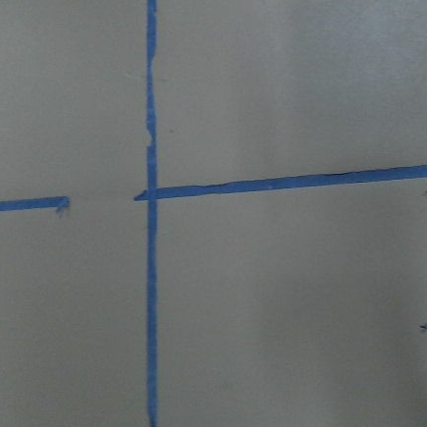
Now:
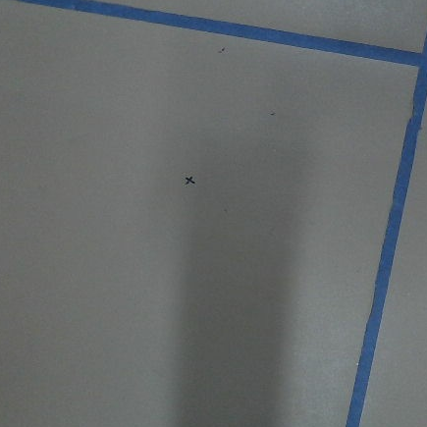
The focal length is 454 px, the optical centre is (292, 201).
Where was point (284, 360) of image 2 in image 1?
out of view
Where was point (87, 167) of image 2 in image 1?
[317, 334]
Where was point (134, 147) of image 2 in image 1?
[360, 304]
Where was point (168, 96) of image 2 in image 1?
[381, 247]
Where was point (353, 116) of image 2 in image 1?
out of view
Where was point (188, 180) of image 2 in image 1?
[423, 325]
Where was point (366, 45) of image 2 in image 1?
out of view
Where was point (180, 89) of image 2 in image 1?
[391, 238]
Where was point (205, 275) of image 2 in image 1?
out of view
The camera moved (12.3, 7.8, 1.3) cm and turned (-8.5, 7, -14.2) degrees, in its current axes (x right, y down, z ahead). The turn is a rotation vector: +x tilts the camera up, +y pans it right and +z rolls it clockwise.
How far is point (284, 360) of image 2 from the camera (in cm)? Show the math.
Match in image 1: out of view, so can't triangulate
Estimated depth ≈ 36.8 cm
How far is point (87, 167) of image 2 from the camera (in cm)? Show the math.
Match in image 1: (317, 334)
Lens distortion: small
Corrected for the turn = (317, 334) rotated by (8.5, -7, 14.2) degrees = (238, 260)
Parallax in x = 238 - 87 = 151 px
Pixels from centre = 238 - 292 = -54 px
Depth = (focal length * move right - pixels from centre * move ahead) / parallax = (454 * 12.3 - (-54) * 1.3) / 151 = (5584.2 - (-70.2)) / 151 = 5654.4 / 151 = 37.4 cm
